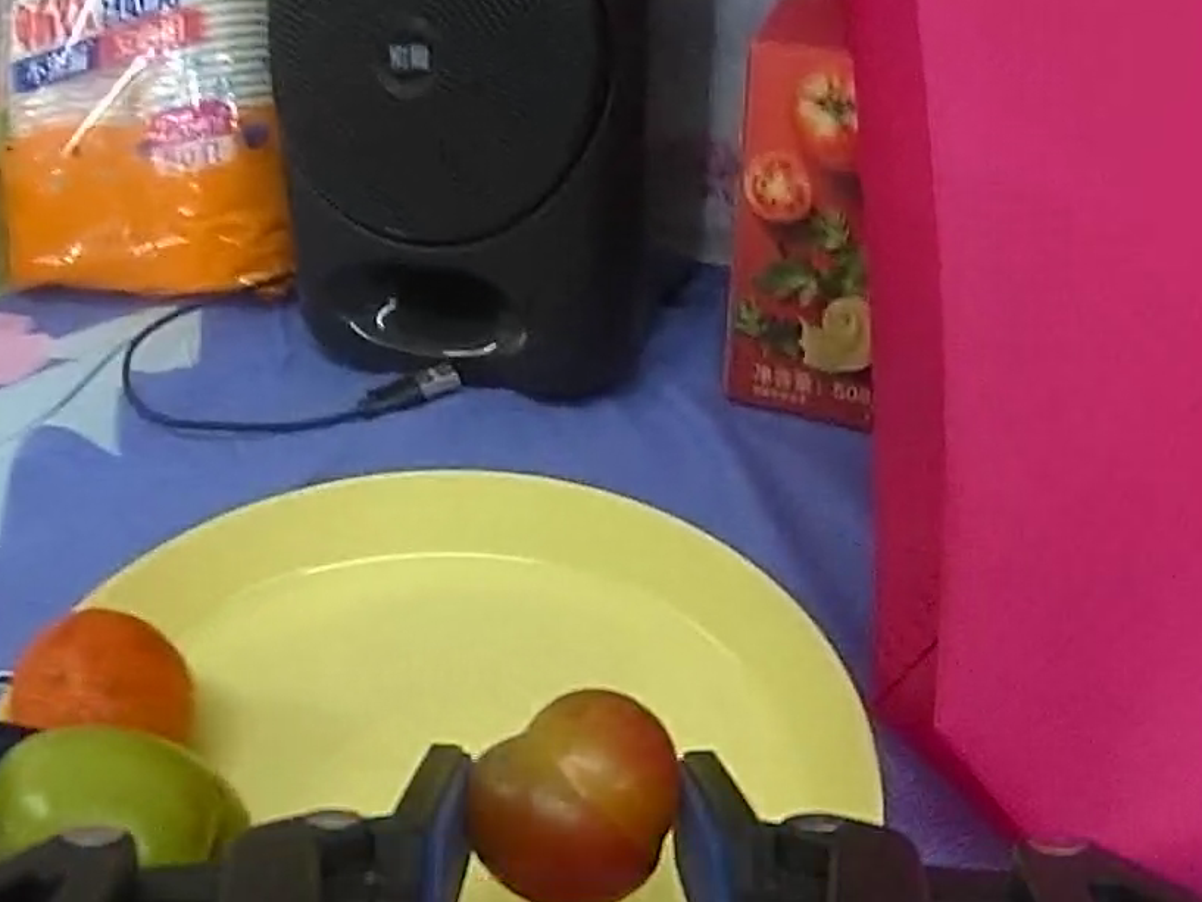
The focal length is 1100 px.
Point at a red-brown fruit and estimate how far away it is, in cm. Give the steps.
Pixel: (571, 796)
Edges: (491, 873), (670, 738)
Apparent span = √((670 − 491)² + (873 − 738)²) = 224 px
Actual span ≈ 2.7 cm
Distance from the camera = focal length × actual span / apparent span = 1100 × 2.7 / 224 = 13.3 cm
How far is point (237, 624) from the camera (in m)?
0.257
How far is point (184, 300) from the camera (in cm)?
42.4
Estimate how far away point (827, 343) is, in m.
0.313
